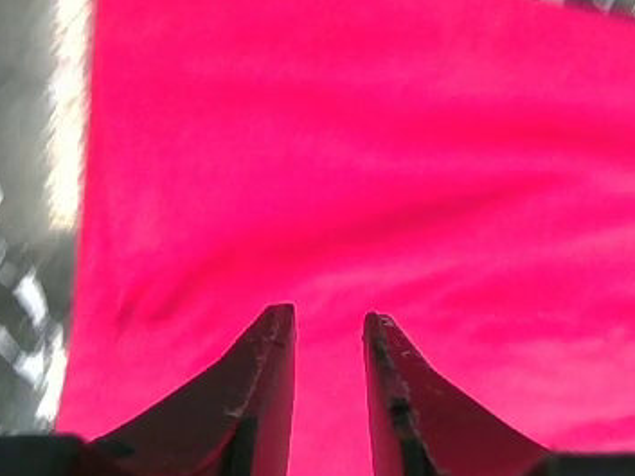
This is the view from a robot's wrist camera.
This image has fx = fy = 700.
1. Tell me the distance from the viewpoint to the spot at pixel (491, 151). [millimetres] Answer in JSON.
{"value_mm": 214}
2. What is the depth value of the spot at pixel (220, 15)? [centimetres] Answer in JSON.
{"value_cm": 19.1}
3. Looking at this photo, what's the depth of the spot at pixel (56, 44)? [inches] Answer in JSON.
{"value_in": 7.7}
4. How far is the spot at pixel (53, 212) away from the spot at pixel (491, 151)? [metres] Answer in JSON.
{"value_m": 0.138}
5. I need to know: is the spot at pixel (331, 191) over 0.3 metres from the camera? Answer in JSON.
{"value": false}
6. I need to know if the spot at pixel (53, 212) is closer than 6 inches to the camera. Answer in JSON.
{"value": false}
